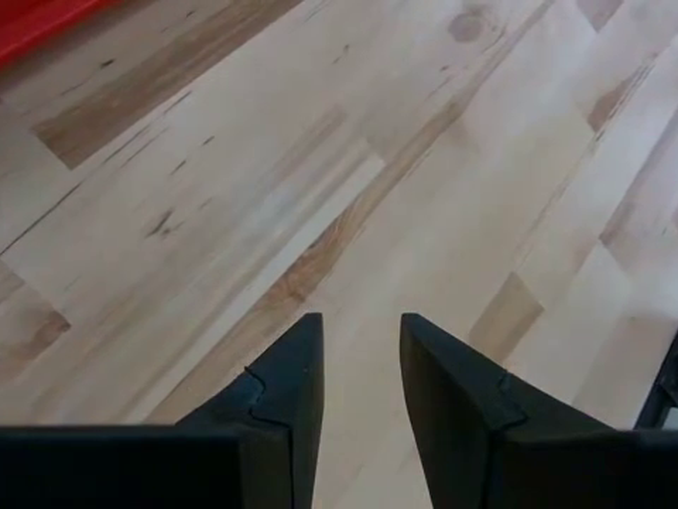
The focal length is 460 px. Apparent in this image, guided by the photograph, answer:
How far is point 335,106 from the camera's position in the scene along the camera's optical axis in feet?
0.750

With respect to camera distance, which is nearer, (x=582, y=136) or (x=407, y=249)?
(x=407, y=249)

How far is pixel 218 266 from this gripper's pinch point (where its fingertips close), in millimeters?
103

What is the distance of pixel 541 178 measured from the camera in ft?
0.934

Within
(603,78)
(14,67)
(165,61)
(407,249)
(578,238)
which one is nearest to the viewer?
(14,67)

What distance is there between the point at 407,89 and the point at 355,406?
16.6 centimetres

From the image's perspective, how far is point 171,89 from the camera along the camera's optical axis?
0.194m

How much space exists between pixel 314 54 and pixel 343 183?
2.61 inches

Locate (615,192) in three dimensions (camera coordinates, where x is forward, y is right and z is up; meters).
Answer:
(0.314, 0.187, 0.042)

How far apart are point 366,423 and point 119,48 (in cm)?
19.6

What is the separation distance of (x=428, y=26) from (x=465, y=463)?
0.254 m

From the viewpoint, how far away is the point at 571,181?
29.6cm

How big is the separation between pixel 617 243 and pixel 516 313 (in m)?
0.105

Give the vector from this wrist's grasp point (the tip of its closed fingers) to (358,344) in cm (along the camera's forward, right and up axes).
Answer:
(10.6, 0.2, -2.2)

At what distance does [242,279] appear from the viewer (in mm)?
197

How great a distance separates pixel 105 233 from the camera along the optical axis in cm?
17.6

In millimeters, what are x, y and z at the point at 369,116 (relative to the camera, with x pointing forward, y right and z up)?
(236, 15, 71)

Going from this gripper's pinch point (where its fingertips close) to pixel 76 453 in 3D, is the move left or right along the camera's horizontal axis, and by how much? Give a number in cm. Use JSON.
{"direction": "left", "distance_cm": 2.7}

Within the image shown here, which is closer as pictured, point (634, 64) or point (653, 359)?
point (653, 359)

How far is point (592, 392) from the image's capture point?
280 mm

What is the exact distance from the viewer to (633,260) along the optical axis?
1.027 feet

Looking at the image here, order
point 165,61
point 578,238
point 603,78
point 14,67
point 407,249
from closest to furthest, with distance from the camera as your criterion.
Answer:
point 14,67 → point 165,61 → point 407,249 → point 578,238 → point 603,78

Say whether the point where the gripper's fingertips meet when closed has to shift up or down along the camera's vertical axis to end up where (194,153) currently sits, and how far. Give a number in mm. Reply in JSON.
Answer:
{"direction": "up", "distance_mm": 63}

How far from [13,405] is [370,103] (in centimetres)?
20.2

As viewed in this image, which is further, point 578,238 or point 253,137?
point 578,238

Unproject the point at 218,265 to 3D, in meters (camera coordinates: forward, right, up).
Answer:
(0.193, -0.051, -0.005)

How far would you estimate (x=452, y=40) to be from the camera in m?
0.269
